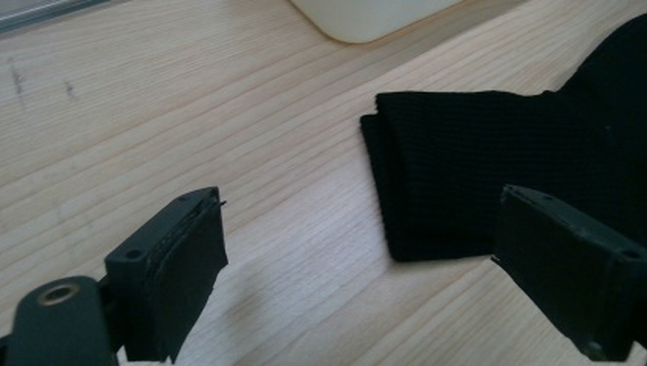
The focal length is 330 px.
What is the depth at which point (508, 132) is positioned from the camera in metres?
0.162

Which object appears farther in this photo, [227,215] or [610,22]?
[610,22]

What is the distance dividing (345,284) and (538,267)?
6.9 centimetres

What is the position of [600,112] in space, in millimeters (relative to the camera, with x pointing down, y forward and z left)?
(-37, 174, -146)

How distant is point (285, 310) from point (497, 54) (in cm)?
19.0

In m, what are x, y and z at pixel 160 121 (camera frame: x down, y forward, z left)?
(-0.030, 0.163, 0.080)

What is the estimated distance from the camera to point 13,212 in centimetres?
13.7

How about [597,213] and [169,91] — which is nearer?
[597,213]

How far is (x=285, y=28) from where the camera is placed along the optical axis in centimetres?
20.3

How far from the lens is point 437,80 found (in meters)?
0.187

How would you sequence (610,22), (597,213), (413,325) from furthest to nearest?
(610,22) > (597,213) > (413,325)

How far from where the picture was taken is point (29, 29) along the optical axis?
0.622 ft

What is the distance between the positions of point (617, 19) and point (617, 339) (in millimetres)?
260

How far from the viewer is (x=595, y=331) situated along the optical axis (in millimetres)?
64

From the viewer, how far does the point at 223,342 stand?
0.118 metres

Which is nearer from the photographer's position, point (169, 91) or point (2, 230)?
point (2, 230)

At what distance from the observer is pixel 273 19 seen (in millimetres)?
206

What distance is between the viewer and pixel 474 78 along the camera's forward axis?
0.189 meters

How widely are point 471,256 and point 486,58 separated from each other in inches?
5.03

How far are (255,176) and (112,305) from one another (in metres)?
0.094

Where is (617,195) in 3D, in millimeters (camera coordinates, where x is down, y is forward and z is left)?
(6, 151, -134)

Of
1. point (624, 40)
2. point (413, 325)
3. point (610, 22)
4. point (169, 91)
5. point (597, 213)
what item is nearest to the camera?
point (413, 325)

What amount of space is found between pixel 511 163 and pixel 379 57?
0.093 metres
